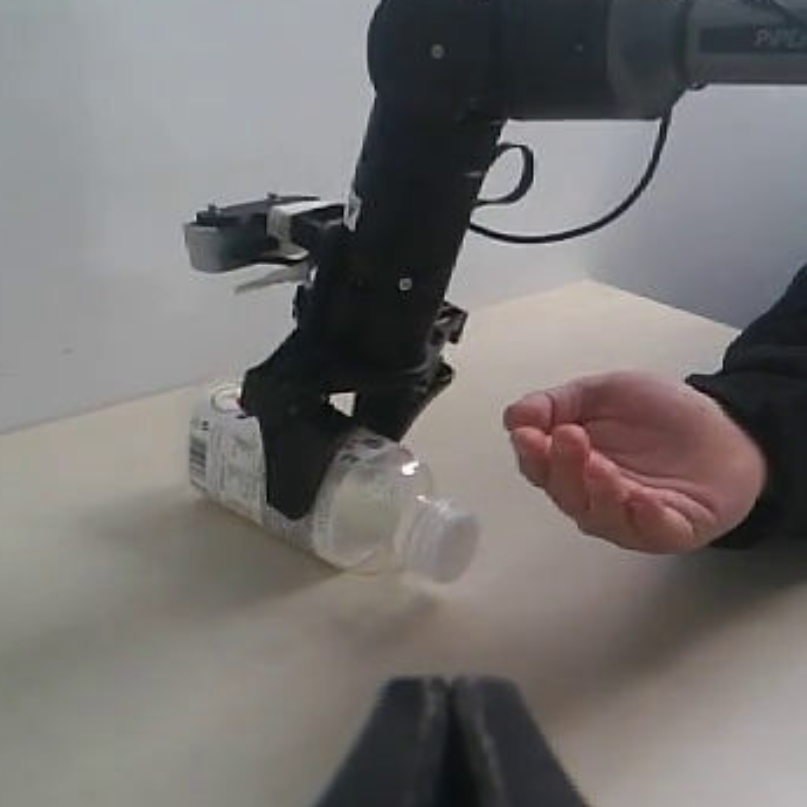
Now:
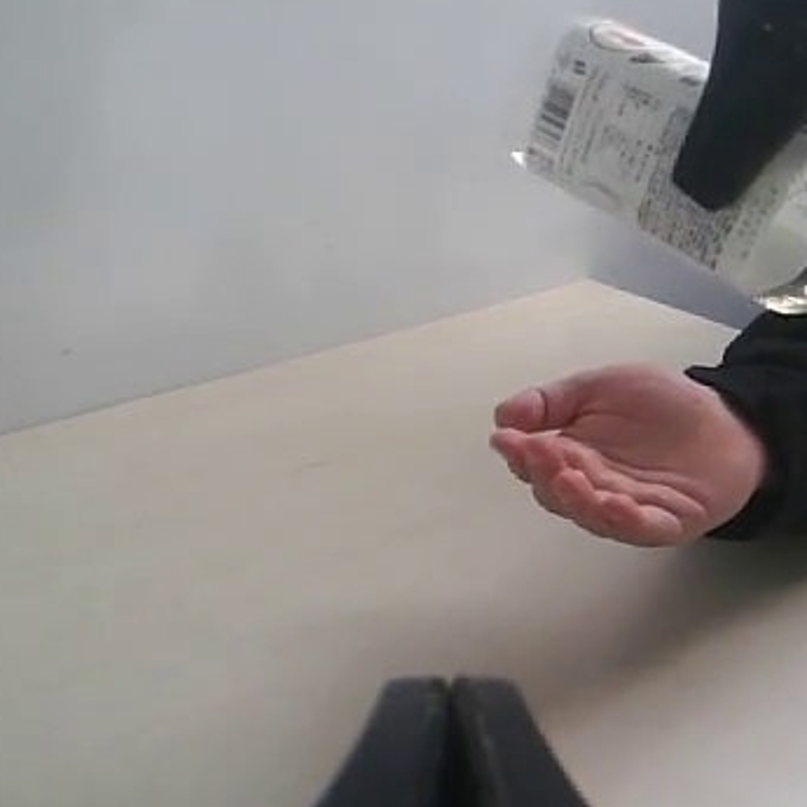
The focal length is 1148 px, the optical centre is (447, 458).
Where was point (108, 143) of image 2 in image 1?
[110, 146]
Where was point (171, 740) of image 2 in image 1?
[173, 740]
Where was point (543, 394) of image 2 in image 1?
[551, 398]
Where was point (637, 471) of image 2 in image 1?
[644, 477]
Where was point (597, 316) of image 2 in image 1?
[598, 318]
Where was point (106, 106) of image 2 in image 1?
[108, 109]
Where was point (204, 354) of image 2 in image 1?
[206, 356]
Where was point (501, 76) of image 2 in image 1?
hidden
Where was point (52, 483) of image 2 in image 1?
[55, 484]
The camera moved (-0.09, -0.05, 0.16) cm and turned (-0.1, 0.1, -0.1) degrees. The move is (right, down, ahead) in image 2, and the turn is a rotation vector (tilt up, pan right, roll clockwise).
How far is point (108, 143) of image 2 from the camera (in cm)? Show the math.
In image 1: (110, 146)
Lens distortion: small
Corrected for the turn = (110, 146) rotated by (0.1, -0.1, 0.1) degrees = (108, 143)
Shift in x = 108 - 108 = 0 px, too small to triangulate
Depth ~ 68.0 cm
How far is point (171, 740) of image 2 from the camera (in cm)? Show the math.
In image 1: (173, 740)
Lens distortion: small
Corrected for the turn = (173, 740) rotated by (0.1, -0.1, 0.1) degrees = (171, 738)
Shift in y = 738 - 740 = -2 px, too small to triangulate
Depth ~ 46.8 cm
